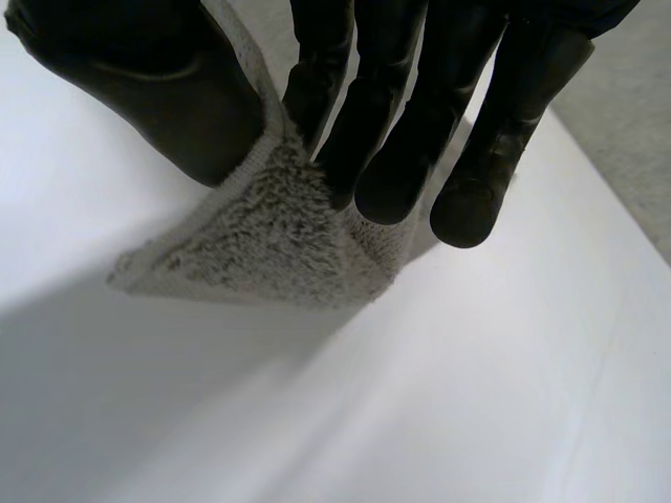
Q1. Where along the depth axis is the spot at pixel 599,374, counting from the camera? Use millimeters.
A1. 377 millimeters

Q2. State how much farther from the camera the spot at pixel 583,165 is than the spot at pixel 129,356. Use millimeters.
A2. 380 millimeters

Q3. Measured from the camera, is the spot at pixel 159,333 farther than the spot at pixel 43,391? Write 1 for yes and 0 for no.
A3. 1

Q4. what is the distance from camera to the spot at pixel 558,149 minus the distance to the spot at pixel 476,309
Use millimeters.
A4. 231 millimeters

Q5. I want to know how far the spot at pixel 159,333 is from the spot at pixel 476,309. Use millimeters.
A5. 234 millimeters

